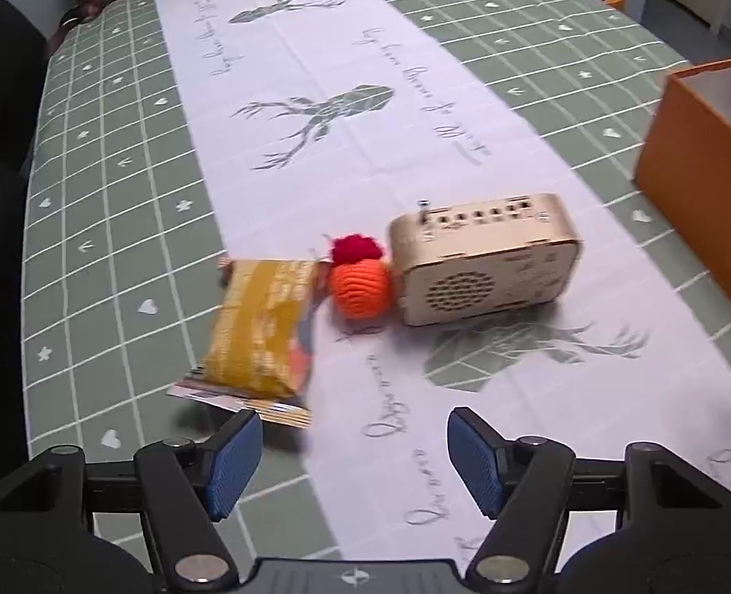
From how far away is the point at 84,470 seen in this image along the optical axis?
8.3 cm

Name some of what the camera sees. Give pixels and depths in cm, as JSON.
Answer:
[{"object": "white deer-print runner", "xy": [352, 66], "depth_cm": 51.9}, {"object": "green checked tablecloth", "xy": [104, 222], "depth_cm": 42.3}, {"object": "wooden perforated box", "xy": [481, 267], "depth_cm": 29.2}]

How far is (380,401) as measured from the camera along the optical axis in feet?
1.035

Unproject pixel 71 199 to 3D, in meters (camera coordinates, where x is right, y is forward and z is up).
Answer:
(-0.293, 0.447, 0.098)

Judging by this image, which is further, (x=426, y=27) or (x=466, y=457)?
(x=426, y=27)

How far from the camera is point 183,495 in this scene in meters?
0.078

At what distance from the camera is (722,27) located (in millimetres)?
1836

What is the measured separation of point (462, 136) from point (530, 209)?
0.568 feet

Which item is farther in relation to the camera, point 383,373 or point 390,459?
point 383,373

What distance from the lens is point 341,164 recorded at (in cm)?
43.3

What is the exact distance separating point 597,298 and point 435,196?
0.151 metres

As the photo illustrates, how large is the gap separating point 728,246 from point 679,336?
82mm

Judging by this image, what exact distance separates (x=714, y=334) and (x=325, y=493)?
29.8 cm

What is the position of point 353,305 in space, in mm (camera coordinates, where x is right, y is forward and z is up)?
(-8, 324, -5)

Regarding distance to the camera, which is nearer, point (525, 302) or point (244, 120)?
point (525, 302)

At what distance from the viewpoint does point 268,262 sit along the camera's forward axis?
338 mm

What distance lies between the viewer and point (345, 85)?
0.499 m

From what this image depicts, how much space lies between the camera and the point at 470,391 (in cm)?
31.4
